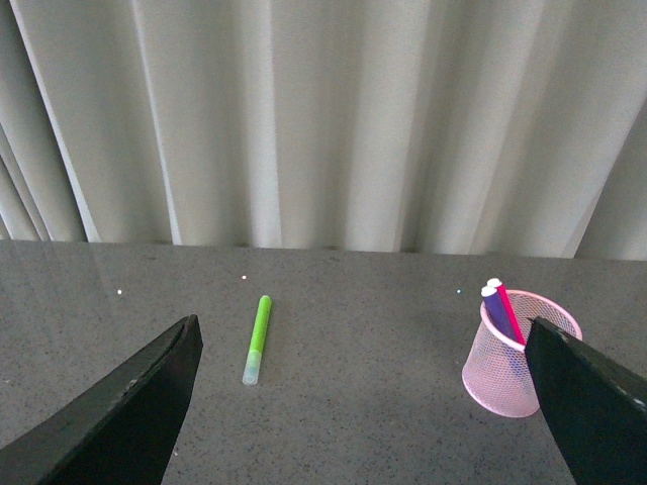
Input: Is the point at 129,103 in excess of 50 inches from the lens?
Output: No
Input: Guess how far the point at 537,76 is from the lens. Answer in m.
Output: Around 0.520 meters
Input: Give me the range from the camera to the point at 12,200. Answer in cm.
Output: Around 60.6 centimeters
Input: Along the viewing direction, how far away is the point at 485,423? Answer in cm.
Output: Around 39.6 centimeters
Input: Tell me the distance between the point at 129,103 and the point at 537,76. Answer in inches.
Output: Around 21.6 inches
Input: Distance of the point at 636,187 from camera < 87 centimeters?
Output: Yes
